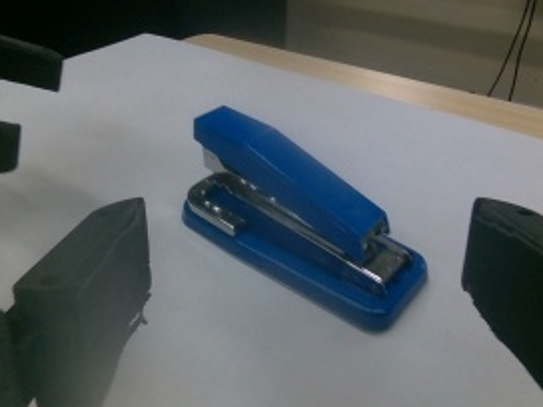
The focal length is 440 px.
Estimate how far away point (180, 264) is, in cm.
22.3
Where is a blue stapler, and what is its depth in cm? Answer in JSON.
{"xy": [272, 208], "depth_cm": 21.7}
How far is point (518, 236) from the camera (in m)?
0.080
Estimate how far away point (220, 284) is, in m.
0.210
